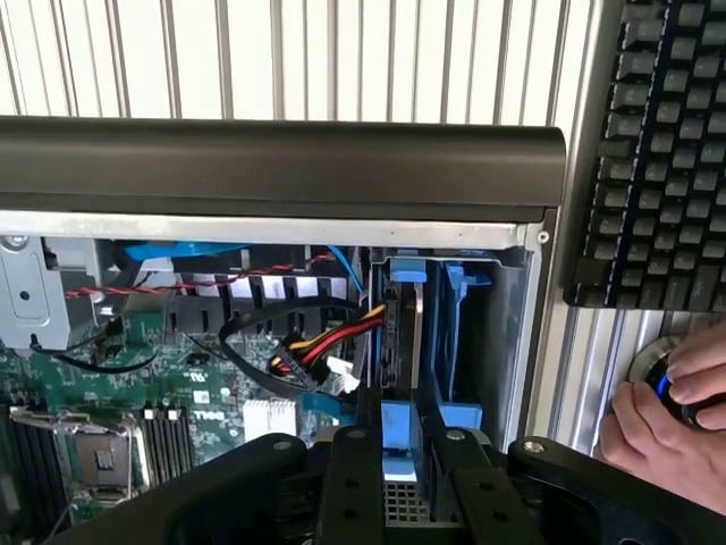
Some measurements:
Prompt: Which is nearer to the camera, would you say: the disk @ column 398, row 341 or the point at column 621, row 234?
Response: disk @ column 398, row 341

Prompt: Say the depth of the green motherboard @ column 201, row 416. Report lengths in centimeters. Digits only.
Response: 39.2

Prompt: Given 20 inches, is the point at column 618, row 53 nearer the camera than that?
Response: yes

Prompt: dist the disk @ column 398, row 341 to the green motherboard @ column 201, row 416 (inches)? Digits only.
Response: 9.9

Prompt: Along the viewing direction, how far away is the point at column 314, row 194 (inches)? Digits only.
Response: 7.0

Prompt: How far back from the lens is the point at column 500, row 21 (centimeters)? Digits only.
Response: 31.8

